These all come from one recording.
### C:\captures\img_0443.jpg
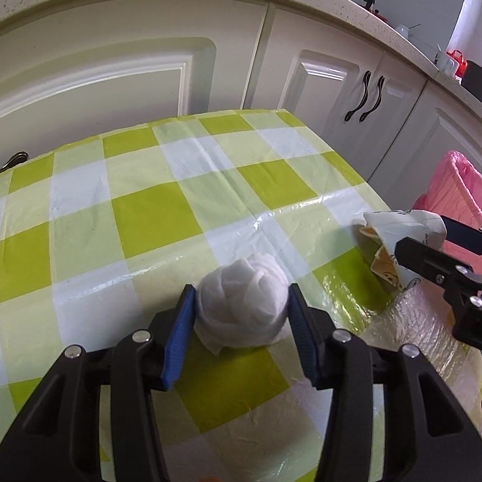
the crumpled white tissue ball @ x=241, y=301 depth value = 10.1cm
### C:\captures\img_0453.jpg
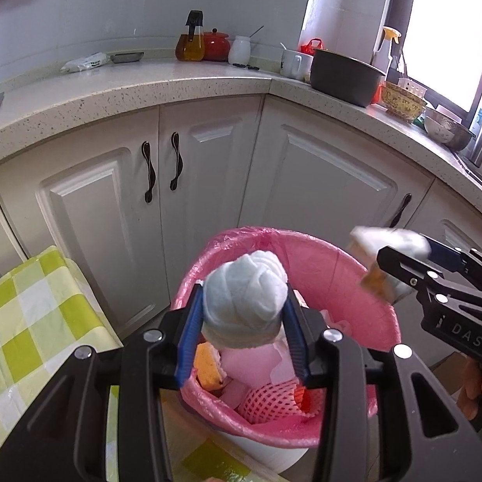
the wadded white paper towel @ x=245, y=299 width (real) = 3.9cm
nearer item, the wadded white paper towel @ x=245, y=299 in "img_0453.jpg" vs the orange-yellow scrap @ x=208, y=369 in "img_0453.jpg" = the wadded white paper towel
